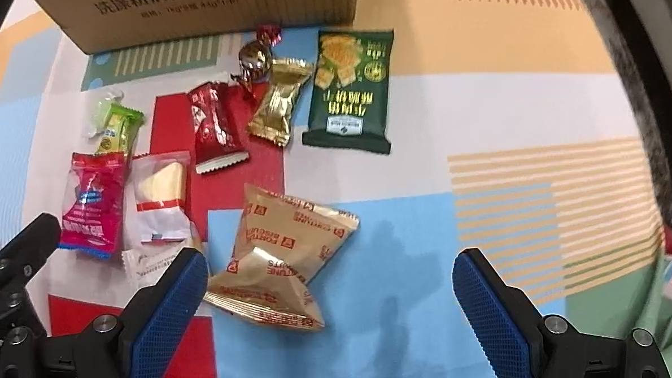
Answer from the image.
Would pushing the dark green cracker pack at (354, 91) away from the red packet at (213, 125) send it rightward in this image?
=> yes
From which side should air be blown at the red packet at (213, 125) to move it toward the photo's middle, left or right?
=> left
